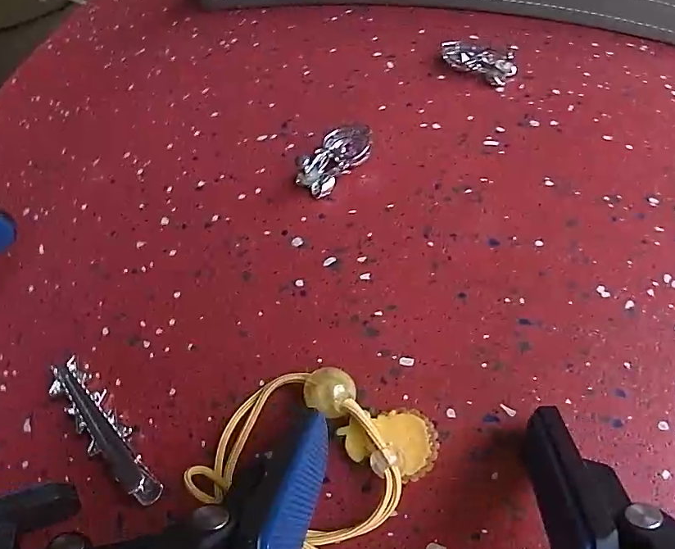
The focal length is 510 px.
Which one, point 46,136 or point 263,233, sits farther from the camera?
point 46,136

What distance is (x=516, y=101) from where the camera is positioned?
184 mm

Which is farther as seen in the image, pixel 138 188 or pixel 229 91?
pixel 229 91

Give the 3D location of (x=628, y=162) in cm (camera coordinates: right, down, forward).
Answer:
(10.5, -4.2, 15.9)

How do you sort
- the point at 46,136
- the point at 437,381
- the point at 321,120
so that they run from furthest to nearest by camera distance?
the point at 46,136, the point at 321,120, the point at 437,381

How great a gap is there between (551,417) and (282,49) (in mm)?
210

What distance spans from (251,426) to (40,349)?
99 millimetres

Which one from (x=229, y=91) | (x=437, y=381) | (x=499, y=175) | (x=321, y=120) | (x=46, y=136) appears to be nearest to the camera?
(x=437, y=381)

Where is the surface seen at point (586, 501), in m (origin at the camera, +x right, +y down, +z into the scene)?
(0.043, 0.041, 0.075)

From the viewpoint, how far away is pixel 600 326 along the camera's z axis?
0.131m

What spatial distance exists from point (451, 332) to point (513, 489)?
4.8 cm

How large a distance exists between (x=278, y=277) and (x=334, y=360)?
35 millimetres

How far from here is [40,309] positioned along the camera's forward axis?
0.181m

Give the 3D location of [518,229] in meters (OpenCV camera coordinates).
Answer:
(0.057, -0.015, 0.154)

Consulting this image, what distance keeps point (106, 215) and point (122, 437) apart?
0.325ft

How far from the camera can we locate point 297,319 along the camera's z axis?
0.503 feet

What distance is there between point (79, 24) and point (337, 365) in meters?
0.371

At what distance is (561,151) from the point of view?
0.167m

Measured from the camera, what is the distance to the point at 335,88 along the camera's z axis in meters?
0.208

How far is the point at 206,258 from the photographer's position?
0.569 feet

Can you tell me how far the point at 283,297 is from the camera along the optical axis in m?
0.158

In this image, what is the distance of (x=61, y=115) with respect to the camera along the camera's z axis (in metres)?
0.259

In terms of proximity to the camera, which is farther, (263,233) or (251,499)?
(263,233)
